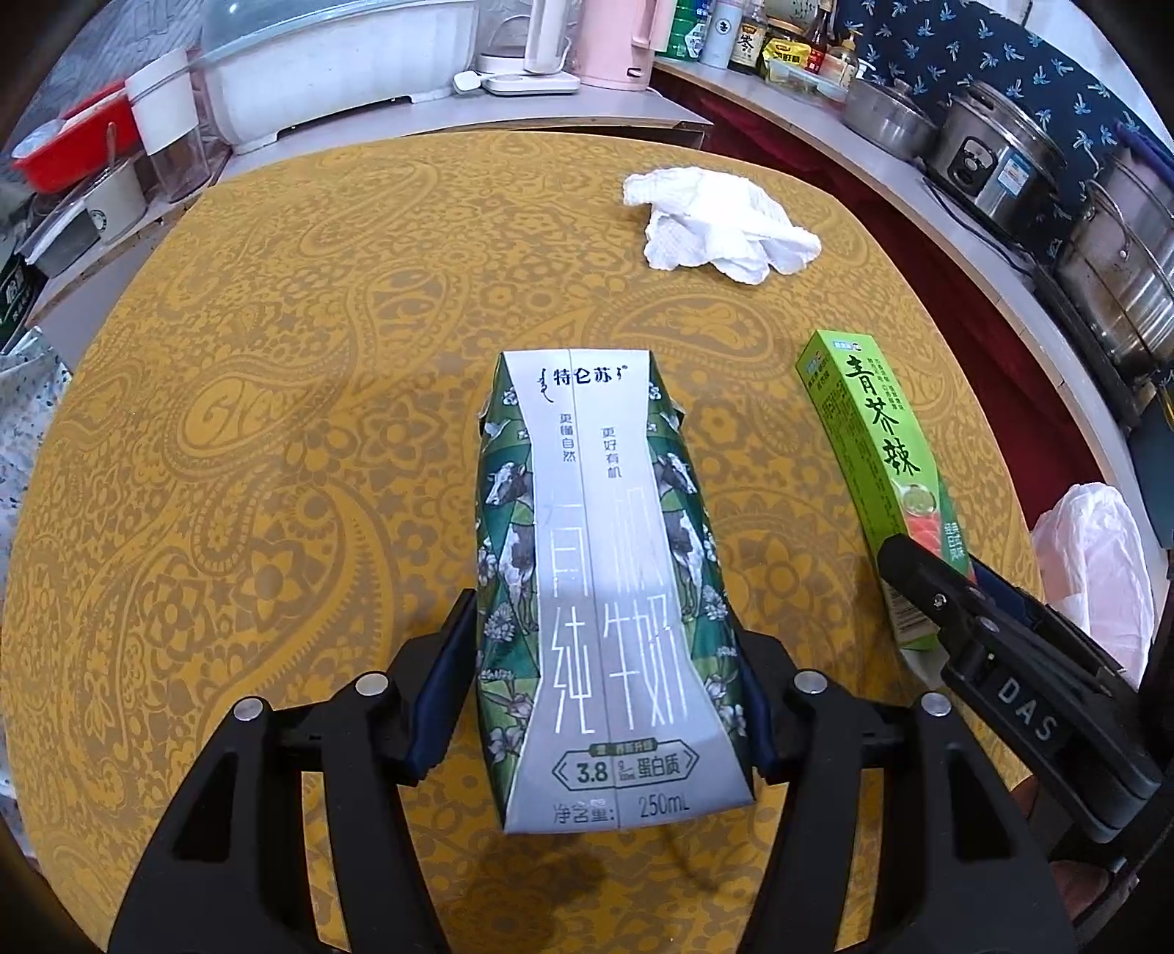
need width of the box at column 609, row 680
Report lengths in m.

0.050 m.

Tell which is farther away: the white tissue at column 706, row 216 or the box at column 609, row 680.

The white tissue.

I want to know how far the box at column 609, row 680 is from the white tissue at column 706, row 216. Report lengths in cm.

25.5 cm.

